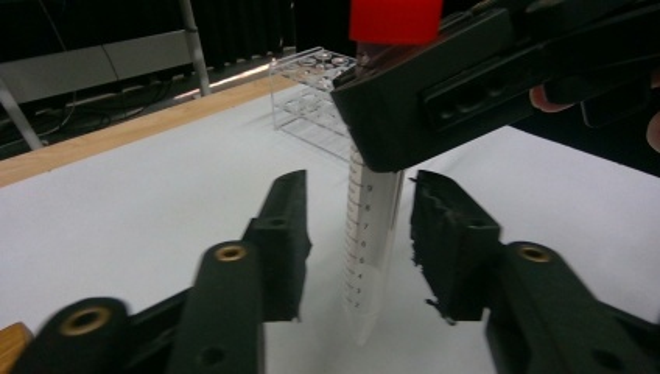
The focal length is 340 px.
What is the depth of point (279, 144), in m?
0.358
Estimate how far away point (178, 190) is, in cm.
29.8
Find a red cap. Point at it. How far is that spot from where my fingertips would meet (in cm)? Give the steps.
Where the fingertips would meet: pixel (358, 210), depth: about 11.4 cm
Red cap: pixel (388, 21), depth: about 7.3 cm
Ahead = object depth - fingertip depth = 7.3 - 11.4 = -4.1 cm
Right of the fingertips: about 0.3 cm
Down from the fingertips: about -4.4 cm
Straight-line distance = sqrt(ahead^2 + right^2 + down^2) = sqrt((-4.1)^2 + 0.3^2 + (-4.4)^2) = 6.0 cm
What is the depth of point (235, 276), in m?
0.065
